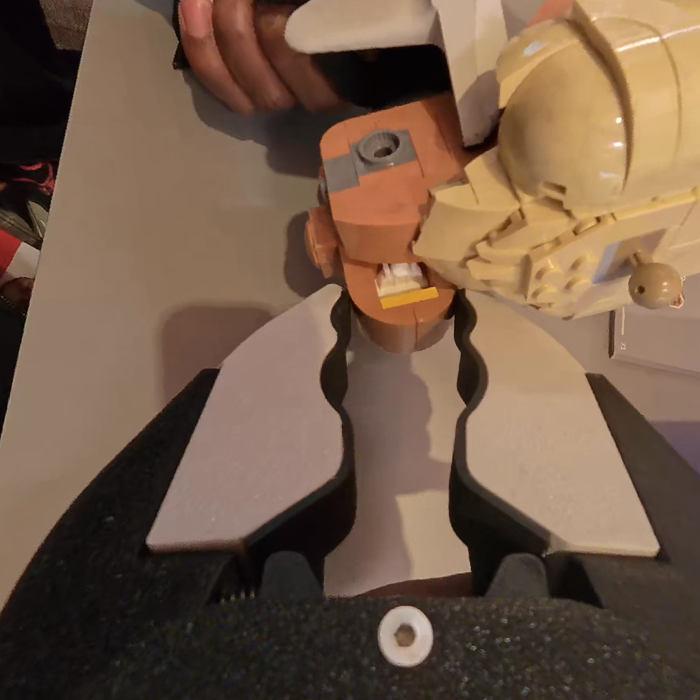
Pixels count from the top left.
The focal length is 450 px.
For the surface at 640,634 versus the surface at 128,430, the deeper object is the surface at 128,430.
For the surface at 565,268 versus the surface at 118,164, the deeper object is the surface at 118,164.
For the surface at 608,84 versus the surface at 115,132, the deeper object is the surface at 115,132.
